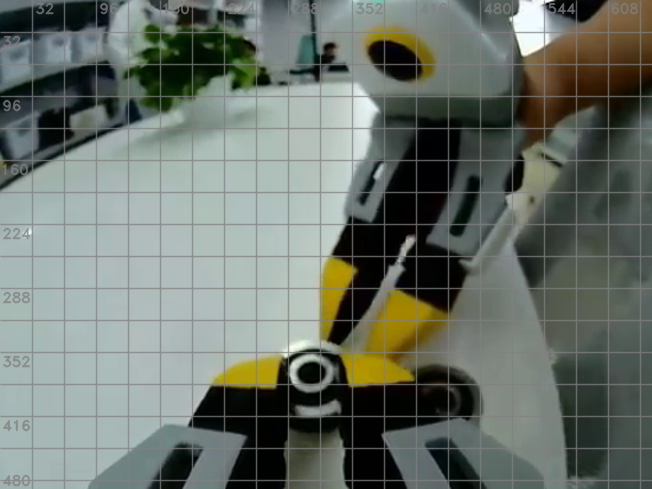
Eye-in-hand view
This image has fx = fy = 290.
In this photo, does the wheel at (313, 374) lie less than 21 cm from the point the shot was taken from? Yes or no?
yes

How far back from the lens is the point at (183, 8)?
205.5 cm

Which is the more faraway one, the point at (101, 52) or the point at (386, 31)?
the point at (101, 52)

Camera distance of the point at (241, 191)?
32.2 cm

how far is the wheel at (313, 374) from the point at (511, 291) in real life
14.8 cm

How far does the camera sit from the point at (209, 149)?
48.0 cm

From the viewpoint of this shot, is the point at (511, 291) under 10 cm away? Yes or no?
no

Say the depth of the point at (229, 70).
59.0 cm

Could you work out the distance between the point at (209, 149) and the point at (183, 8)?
301.0 cm

